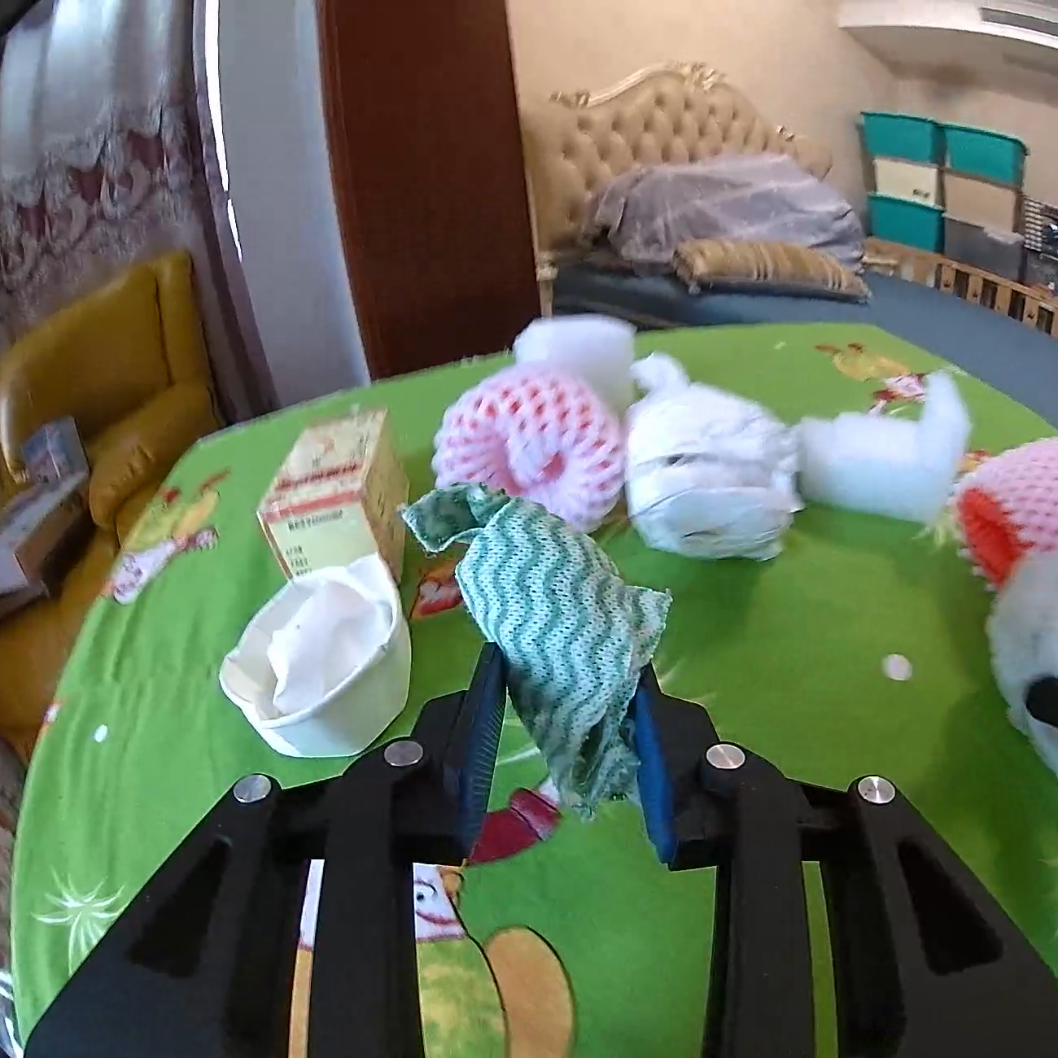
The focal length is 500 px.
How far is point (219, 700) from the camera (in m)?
0.172
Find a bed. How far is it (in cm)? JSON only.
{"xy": [723, 220], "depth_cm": 143.7}
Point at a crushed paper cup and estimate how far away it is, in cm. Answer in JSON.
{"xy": [325, 660], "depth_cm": 14.7}
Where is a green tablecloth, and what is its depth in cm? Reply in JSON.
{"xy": [789, 652], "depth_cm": 17.2}
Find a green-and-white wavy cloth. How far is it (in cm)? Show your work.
Pixel: (553, 603)
Endpoints: (505, 662), (643, 586)
Apparent size = sqrt((643 - 505)^2 + (662 - 586)^2) = 158 px
Real size ≈ 3.8 cm
Depth = focal length * real size / apparent size = 500 * 3.8 / 158 = 12.0 cm
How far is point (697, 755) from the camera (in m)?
0.082
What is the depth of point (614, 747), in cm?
10.7
